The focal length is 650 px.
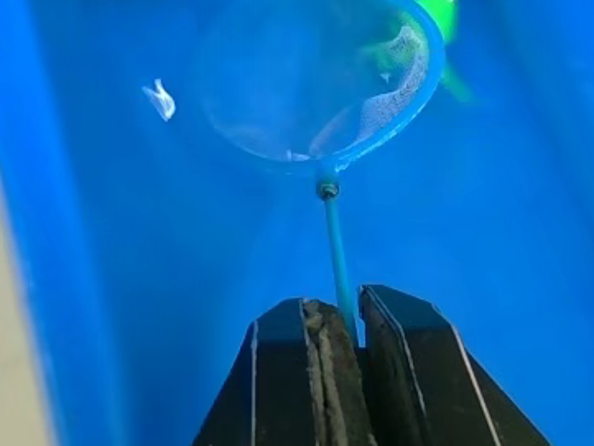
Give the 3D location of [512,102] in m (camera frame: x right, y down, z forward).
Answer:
(0.068, -0.037, 0.205)

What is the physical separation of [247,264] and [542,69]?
0.386 feet

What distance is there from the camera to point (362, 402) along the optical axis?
0.068 m

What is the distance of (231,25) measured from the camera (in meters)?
0.174

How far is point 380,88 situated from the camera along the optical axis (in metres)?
0.169

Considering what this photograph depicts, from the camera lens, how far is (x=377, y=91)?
169mm

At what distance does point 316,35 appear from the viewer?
174 mm

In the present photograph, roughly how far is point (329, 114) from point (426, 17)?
3.4cm

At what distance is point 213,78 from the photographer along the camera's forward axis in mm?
169

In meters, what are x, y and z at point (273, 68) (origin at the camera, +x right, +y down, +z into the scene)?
(-0.006, -0.040, 0.172)

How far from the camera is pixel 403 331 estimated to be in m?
0.073

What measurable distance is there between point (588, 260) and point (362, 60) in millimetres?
89

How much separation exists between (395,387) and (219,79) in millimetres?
119

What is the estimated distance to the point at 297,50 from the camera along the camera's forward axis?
0.571 ft

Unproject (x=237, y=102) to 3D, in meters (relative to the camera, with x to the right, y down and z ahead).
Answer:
(-0.015, -0.030, 0.168)

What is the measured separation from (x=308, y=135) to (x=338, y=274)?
0.049m

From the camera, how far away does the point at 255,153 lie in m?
0.162

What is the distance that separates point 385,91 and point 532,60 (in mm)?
70
